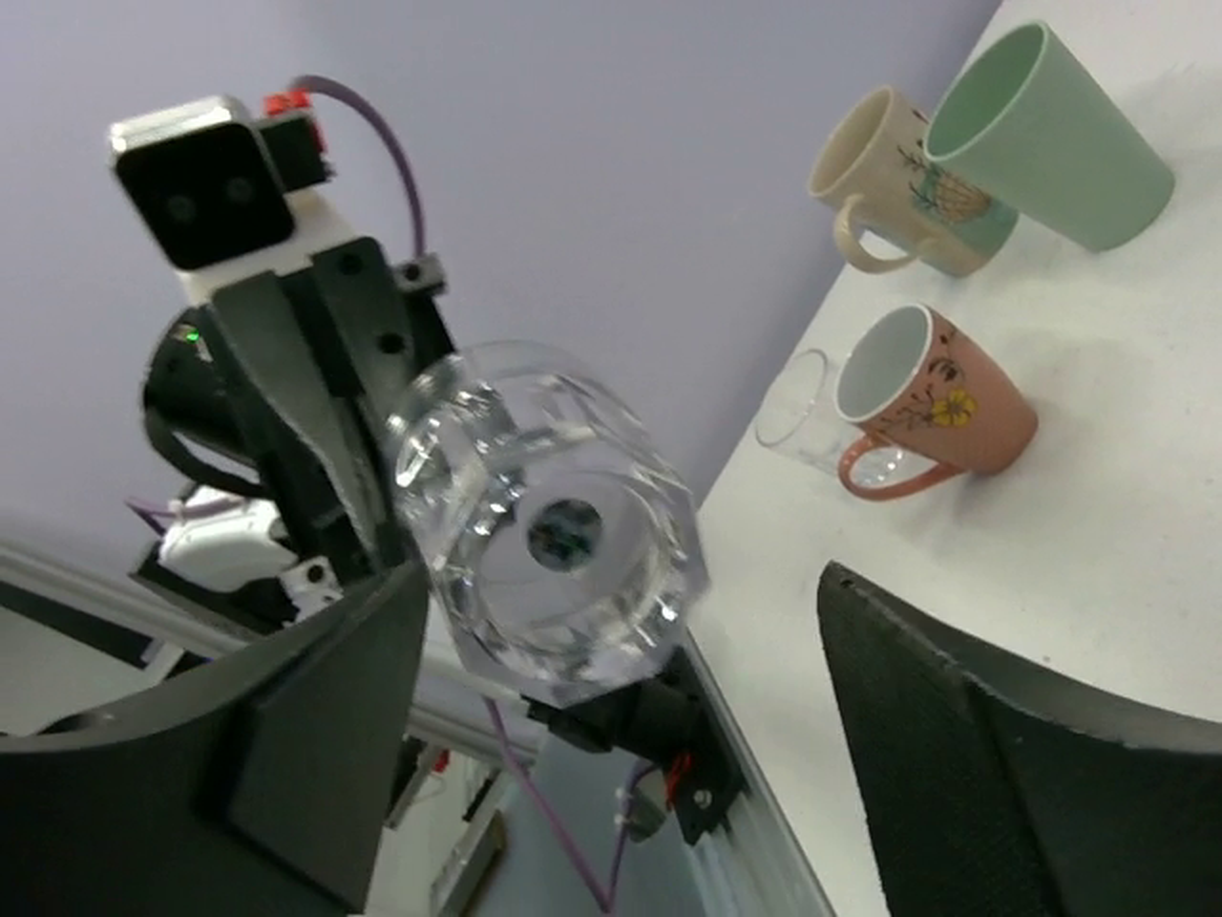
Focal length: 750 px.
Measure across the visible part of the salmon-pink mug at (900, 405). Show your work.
Real size ≈ 10.1 cm
Endpoints: (849, 354), (966, 470)
Apparent size = √((966 - 849)² + (470 - 354)²) = 165 px
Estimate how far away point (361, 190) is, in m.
0.736
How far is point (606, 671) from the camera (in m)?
0.131
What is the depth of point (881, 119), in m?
0.553
